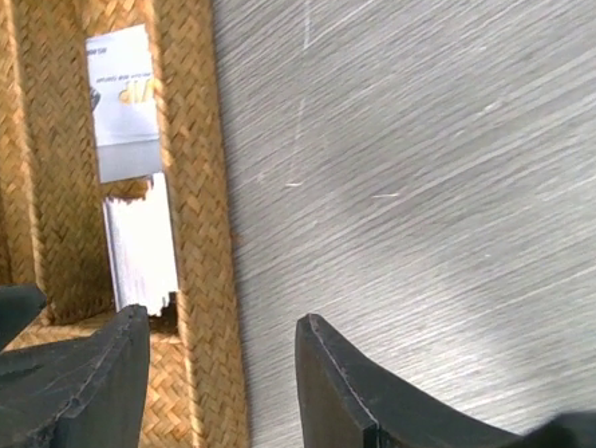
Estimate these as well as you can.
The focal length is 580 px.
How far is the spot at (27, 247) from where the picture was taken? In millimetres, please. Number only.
365

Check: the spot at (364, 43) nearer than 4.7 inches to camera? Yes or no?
No

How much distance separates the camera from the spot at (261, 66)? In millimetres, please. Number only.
306

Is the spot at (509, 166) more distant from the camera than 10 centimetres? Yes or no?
Yes

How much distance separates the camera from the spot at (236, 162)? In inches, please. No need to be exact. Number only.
12

